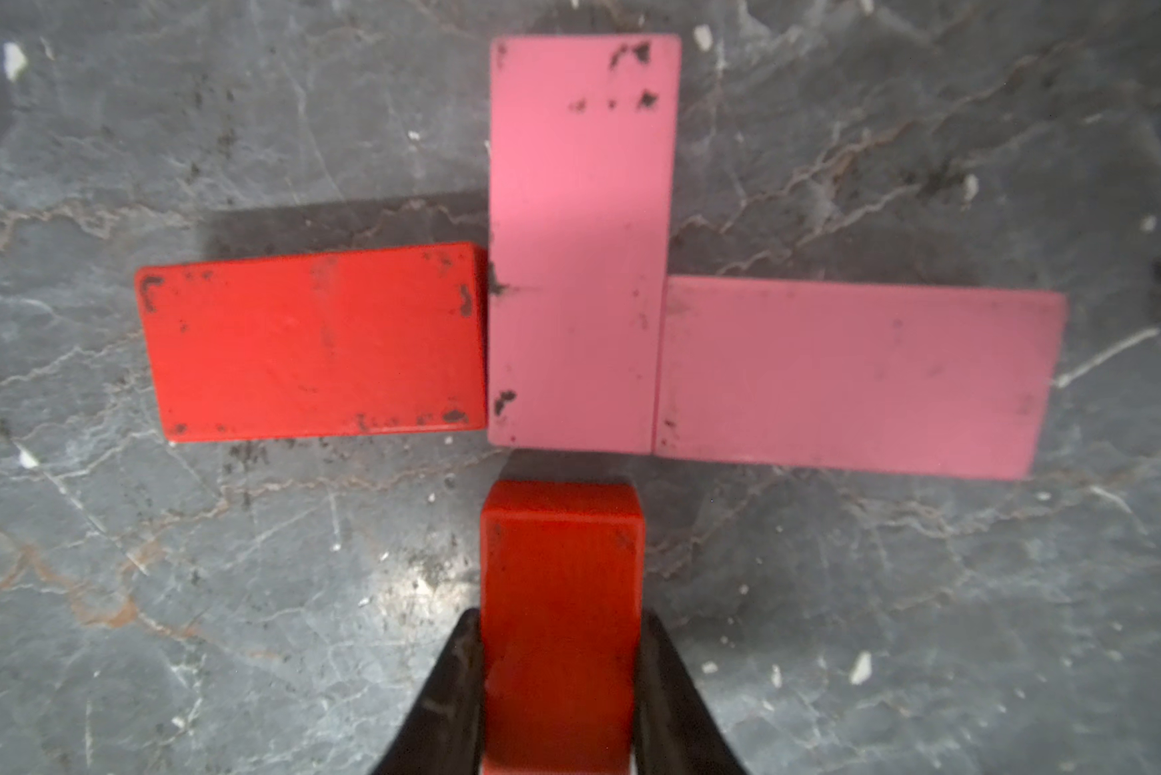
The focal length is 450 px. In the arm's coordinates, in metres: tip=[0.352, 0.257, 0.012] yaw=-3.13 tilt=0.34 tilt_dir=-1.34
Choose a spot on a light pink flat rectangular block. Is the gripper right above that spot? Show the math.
Light pink flat rectangular block: at (579, 251)
Going straight down, the gripper lands at: (565, 631)
Offset right in the image ≈ 0.003 m
Offset up in the image ≈ 0.071 m
Image right, in the arm's axes = (cos(yaw), sin(yaw)) = (cos(-3.13), sin(-3.13)) = (-1.000, -0.012)
Image up, in the arm's axes = (-sin(yaw), cos(yaw)) = (0.012, -1.000)
Move = offset right · image right + offset up · image up = 0.003 · (-1.000, -0.012) + 0.071 · (0.012, -1.000) = (-0.002, -0.071) m
New position = tip + move = (0.352, 0.257) + (-0.002, -0.071) = (0.350, 0.186) m
Distance to move = √((-0.002)² + (-0.071)²) = 0.071 m
Lined up (within 0.02 m)? 0.071 ≥ 0.02, so no
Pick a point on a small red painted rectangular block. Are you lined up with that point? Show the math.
Small red painted rectangular block: at (558, 583)
Going straight down, the gripper lands at: (565, 631)
Offset right in the image ≈ -0.001 m
Offset up in the image ≈ 0.017 m
Image right, in the arm's axes = (cos(yaw), sin(yaw)) = (cos(-3.13), sin(-3.13)) = (-1.000, -0.012)
Image up, in the arm's axes = (-sin(yaw), cos(yaw)) = (0.012, -1.000)
Move = offset right · image right + offset up · image up = -0.001 · (-1.000, -0.012) + 0.017 · (0.012, -1.000) = (0.001, -0.017) m
New position = tip + move = (0.352, 0.257) + (0.001, -0.017) = (0.353, 0.240) m
Distance to move = √(0.001² + (-0.017)²) = 0.017 m
Lined up (within 0.02 m)? 0.017 < 0.02, so yes
